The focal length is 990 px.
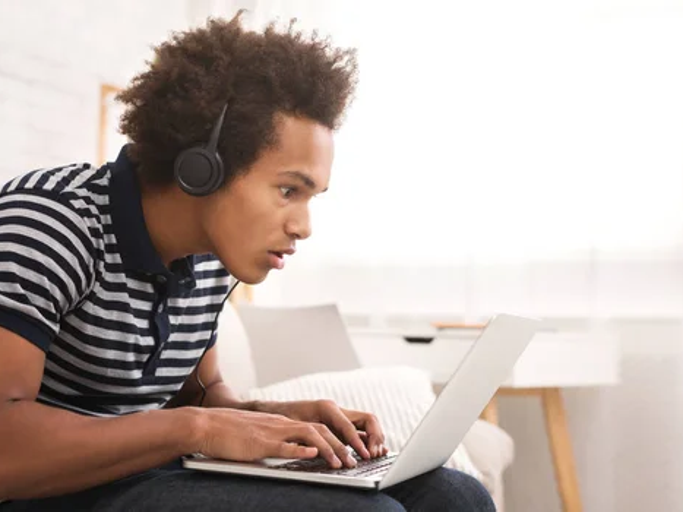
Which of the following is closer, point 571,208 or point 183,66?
point 183,66

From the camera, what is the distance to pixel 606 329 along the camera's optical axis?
8.33 feet

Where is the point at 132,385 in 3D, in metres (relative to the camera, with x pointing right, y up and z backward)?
(-0.22, -0.14, -1.05)

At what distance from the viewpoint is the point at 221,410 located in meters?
0.93

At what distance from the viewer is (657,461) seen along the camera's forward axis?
8.17 ft

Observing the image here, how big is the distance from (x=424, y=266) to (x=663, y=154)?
706 mm

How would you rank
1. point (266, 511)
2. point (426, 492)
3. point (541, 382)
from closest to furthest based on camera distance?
point (266, 511) → point (426, 492) → point (541, 382)

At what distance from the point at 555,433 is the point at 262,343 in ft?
2.70

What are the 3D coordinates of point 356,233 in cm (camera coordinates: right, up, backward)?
(4, 7, -290)

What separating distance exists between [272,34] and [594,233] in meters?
1.67

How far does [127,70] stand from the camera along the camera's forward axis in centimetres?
285

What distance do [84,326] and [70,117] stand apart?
5.88ft

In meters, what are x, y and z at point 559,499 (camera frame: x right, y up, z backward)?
(0.58, -0.65, -2.65)

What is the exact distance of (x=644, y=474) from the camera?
251 centimetres

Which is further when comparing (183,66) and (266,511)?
(183,66)

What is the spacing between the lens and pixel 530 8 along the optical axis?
2.66 meters

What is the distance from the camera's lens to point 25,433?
830mm

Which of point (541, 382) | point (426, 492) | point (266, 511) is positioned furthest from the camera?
point (541, 382)

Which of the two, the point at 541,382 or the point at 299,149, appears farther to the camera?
the point at 541,382

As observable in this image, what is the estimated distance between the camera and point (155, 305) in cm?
105

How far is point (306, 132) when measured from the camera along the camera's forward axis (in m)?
1.05

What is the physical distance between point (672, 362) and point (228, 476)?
1.84 meters

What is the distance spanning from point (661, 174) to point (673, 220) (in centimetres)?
12
